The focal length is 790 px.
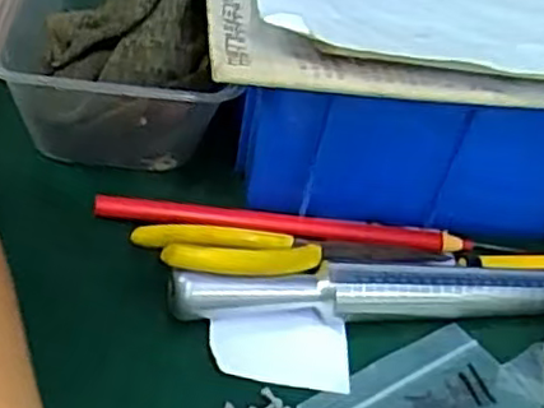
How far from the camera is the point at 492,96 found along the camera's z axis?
0.28 metres

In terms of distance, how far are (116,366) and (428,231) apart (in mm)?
147

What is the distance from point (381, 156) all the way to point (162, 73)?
9.9 centimetres

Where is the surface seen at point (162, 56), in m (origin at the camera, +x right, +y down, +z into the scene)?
(-0.047, -0.064, 0.335)

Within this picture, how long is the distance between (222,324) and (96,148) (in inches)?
4.16

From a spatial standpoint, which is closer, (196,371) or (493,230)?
(196,371)

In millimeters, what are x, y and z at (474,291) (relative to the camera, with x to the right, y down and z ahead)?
(78, 34, 322)

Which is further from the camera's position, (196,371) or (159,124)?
(159,124)

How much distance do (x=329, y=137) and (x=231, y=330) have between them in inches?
3.47

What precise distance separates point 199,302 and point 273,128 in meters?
0.08

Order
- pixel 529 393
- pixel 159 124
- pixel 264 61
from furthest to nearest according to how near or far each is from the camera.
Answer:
pixel 159 124 → pixel 529 393 → pixel 264 61

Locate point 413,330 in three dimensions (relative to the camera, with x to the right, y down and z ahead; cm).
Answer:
(5.5, 5.0, 32.2)

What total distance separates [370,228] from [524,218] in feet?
0.22

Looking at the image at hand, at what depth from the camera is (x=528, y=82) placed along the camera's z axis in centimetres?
28.0

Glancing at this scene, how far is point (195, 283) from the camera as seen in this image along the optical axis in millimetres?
294

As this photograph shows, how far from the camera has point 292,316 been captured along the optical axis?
31.1cm

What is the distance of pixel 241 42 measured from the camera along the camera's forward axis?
0.28 m

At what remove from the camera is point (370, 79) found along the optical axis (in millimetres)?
271

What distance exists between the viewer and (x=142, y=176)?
35.9 cm

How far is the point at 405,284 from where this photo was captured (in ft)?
1.03

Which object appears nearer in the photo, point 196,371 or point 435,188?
point 196,371

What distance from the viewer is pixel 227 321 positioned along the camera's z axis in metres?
0.30

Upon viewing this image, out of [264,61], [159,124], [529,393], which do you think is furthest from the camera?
[159,124]
